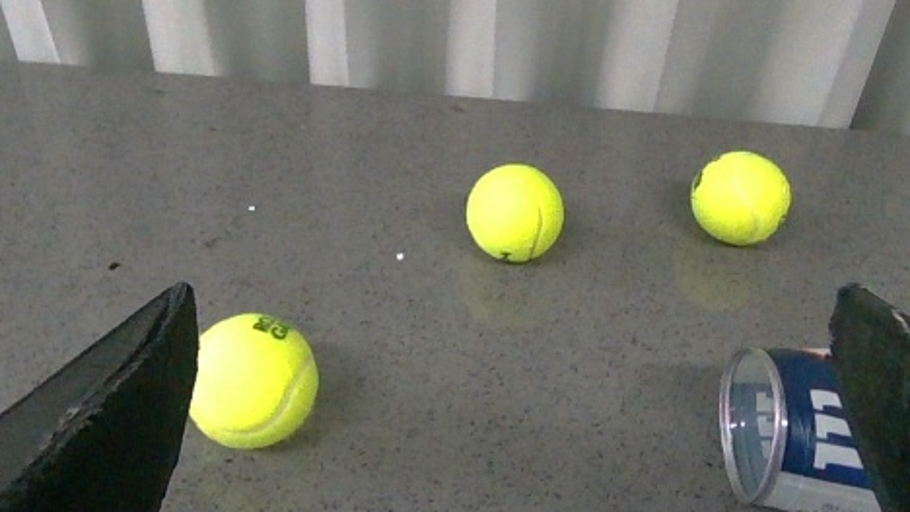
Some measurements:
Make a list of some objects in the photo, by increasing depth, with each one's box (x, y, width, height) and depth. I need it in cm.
1. yellow tennis ball: [189, 313, 130, 137]; 38.0 cm
2. yellow tennis ball: [467, 164, 97, 99]; 51.5 cm
3. yellow tennis ball: [690, 152, 101, 95]; 54.7 cm

